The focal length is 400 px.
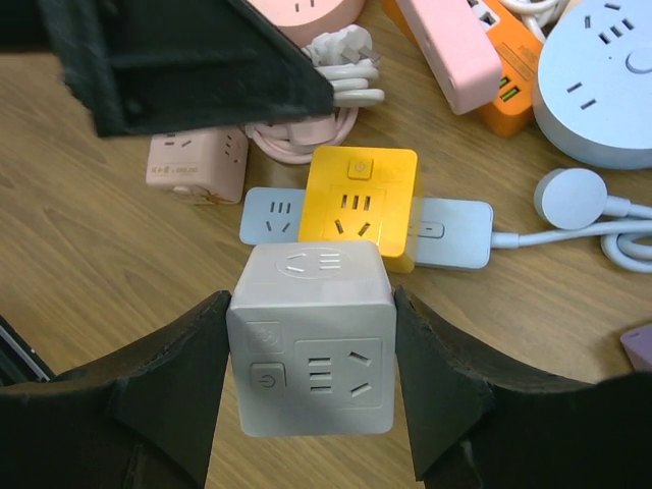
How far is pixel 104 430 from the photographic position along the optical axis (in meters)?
0.064

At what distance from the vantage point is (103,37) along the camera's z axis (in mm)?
126

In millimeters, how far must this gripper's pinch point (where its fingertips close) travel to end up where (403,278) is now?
148

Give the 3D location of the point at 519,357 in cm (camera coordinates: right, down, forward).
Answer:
(12.3, 7.1, 25.7)

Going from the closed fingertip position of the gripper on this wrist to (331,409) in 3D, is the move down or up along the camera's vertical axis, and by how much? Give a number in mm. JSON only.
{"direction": "down", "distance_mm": 39}

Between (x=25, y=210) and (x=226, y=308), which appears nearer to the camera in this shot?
(x=226, y=308)

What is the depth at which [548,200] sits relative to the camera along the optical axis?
236 mm

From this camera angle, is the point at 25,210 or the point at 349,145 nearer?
the point at 349,145

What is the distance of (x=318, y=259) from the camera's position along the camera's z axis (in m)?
0.164

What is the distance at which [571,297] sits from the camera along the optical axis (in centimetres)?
25.5

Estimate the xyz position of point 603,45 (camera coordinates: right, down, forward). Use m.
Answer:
(0.150, -0.110, 0.216)

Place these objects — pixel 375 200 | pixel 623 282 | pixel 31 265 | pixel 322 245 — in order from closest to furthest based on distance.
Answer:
pixel 322 245 → pixel 375 200 → pixel 623 282 → pixel 31 265

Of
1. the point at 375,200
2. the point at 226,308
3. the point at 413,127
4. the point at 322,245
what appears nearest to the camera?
the point at 226,308

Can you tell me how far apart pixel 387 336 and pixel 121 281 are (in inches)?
11.50

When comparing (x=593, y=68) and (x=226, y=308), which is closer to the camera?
(x=226, y=308)

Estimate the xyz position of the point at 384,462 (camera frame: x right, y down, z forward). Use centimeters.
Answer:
(3.8, 14.3, 26.7)

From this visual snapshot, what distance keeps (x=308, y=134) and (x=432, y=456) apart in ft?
0.768

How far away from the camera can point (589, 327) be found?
0.249 meters

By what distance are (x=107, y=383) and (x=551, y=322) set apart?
262 mm

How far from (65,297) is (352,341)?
13.19 inches

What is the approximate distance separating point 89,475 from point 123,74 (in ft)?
0.401

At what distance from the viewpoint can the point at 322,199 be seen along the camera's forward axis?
0.720ft

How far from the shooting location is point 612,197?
23.3 centimetres

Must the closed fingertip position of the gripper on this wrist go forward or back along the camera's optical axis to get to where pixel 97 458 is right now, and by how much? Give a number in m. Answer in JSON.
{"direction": "back", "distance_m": 0.086}

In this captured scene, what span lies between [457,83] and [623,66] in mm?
85

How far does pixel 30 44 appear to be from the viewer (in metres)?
0.160

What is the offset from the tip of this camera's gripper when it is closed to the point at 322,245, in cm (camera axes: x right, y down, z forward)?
(0.3, -2.0, 2.8)
